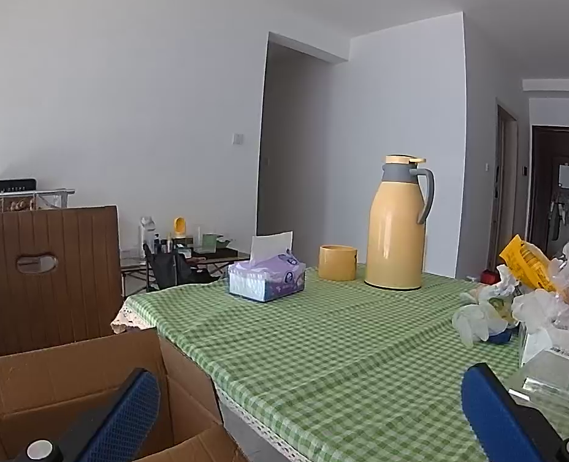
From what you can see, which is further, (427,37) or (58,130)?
(427,37)

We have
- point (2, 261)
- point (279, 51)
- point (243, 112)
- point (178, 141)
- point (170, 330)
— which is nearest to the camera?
point (170, 330)

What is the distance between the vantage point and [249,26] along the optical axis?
3021 millimetres

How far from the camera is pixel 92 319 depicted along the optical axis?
72.6cm

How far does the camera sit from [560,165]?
3935 mm

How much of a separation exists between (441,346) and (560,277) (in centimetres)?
21.7

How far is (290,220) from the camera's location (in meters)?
4.549

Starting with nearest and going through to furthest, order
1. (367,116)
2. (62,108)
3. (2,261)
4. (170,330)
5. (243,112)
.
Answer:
(170,330), (2,261), (62,108), (243,112), (367,116)

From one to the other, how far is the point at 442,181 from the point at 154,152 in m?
2.341

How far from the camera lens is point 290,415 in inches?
12.89

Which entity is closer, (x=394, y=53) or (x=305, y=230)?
(x=394, y=53)

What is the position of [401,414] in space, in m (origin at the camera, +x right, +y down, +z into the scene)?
(0.112, 0.177, 0.323)

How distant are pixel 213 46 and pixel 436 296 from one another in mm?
2810

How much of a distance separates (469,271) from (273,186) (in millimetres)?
2599

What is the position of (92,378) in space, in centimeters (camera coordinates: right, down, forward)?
(-28.9, 21.1, 48.0)

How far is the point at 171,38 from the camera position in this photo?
8.479 ft

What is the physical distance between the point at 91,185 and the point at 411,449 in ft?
8.510

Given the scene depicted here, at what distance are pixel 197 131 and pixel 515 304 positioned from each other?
2.772 meters

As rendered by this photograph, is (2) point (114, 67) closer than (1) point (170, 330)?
No

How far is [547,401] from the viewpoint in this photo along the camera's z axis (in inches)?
9.59

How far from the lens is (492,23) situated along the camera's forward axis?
2784mm

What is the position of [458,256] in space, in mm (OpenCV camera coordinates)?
(1477, 198, 2969)

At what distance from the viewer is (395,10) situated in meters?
3.003
